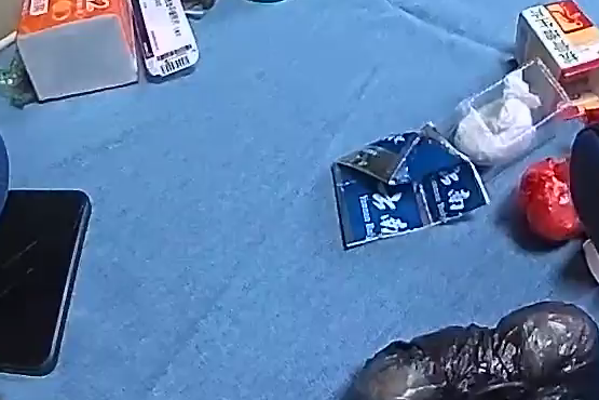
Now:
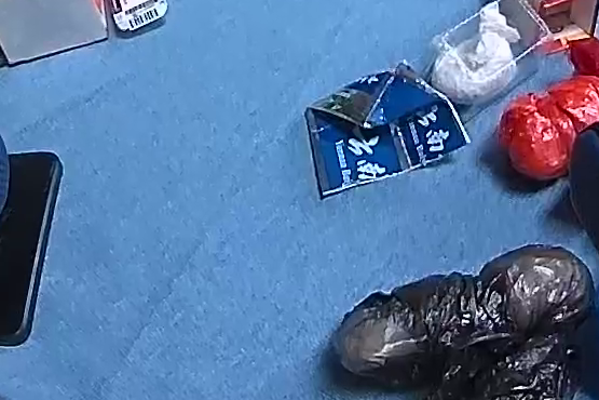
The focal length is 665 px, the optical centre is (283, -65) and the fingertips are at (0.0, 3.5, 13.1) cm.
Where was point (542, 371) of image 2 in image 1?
out of view
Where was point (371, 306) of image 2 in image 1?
[393, 353]
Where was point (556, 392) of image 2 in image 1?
out of view
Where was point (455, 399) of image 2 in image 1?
out of view
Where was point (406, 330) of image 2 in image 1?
[427, 376]
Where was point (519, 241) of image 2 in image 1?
[533, 297]
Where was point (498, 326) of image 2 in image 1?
[511, 375]
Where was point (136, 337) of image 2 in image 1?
[162, 374]
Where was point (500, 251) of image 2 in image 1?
[514, 306]
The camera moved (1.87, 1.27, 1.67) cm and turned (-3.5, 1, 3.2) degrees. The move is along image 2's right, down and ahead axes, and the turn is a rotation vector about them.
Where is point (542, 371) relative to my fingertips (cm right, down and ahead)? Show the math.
Match in image 1: out of view, so can't triangulate
Depth: about 21.5 cm
Right of the camera: about 10.6 cm
Down from the camera: about 17.9 cm
From the fingertips = (right, down, depth) - fingertips = (10.6, 17.9, 21.5) - (0.0, 3.5, 13.1) = (10.6, 14.4, 8.4) cm
Between the fingers? no
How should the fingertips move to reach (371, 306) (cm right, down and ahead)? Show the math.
Match in image 1: (393, 353)
Lens distortion: too large to triangulate
Depth: about 26.1 cm
Right of the camera: about 3.9 cm
Down from the camera: about 16.4 cm
From the fingertips = (right, down, depth) - fingertips = (3.9, 16.4, 26.1) - (0.0, 3.5, 13.1) = (3.9, 12.9, 13.0) cm
Between the fingers? no
